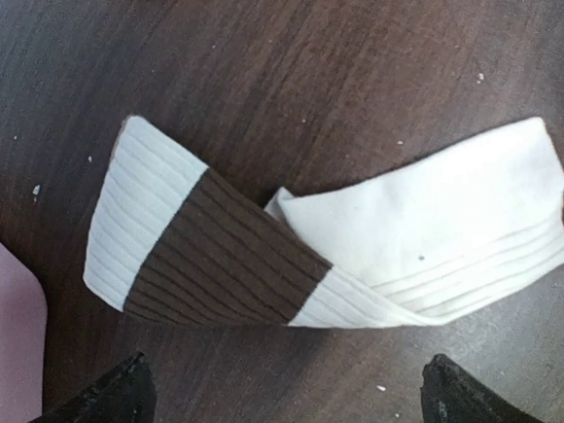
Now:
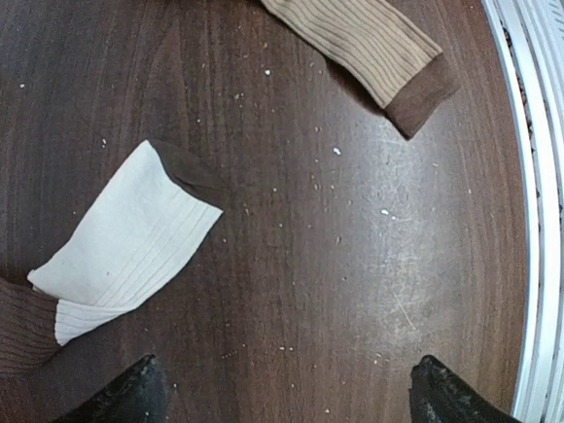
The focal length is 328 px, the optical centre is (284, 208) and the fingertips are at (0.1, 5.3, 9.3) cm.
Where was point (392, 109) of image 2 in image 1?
out of view
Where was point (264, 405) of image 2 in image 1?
out of view
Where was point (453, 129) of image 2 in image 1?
out of view
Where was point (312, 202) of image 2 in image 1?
out of view
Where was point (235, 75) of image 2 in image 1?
out of view
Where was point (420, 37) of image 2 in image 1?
out of view
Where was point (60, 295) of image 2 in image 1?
[332, 256]
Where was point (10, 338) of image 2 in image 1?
[186, 278]
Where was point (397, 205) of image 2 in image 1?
out of view
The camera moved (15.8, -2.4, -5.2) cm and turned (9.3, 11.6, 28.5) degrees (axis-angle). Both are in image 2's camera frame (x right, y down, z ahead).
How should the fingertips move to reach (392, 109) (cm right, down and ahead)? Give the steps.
Match in image 1: out of view, so can't triangulate
Estimated depth ≈ 21.4 cm
Right of the camera ≈ 7.6 cm
Down from the camera ≈ -7.0 cm
Offset = (right, down, depth) − fingertips = (7.6, -7.0, 21.4) − (0.1, 5.3, 9.3) = (7.5, -12.3, 12.1) cm
Is that point where the fingertips would close? no
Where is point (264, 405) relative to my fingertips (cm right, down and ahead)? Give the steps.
Match in image 1: out of view, so can't triangulate
Estimated depth ≈ 19.5 cm
Right of the camera ≈ -1.4 cm
Down from the camera ≈ 13.3 cm
Offset = (right, down, depth) − fingertips = (-1.4, 13.3, 19.5) − (0.1, 5.3, 9.3) = (-1.5, 8.0, 10.2) cm
Is that point where the fingertips would close? no
